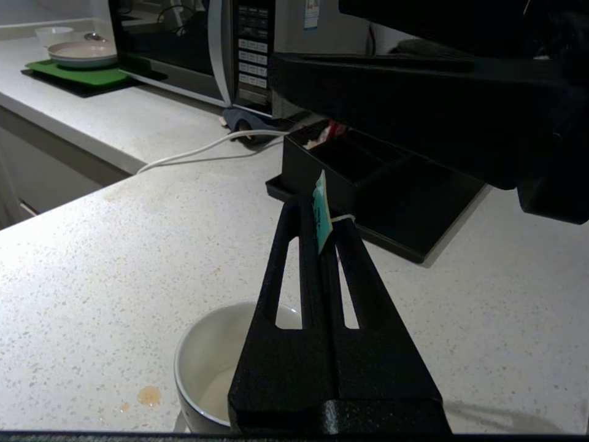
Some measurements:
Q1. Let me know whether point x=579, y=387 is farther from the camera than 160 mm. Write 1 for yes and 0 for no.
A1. 1

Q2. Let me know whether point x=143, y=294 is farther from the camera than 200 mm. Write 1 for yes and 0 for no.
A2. 1

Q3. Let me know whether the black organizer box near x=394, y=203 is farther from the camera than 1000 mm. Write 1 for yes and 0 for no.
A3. 0

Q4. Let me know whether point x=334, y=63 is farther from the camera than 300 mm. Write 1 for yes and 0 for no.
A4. 0

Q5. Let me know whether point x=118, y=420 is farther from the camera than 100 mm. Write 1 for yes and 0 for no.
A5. 1

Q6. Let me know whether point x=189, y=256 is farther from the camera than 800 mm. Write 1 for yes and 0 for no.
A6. 0

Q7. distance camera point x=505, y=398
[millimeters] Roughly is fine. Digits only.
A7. 330

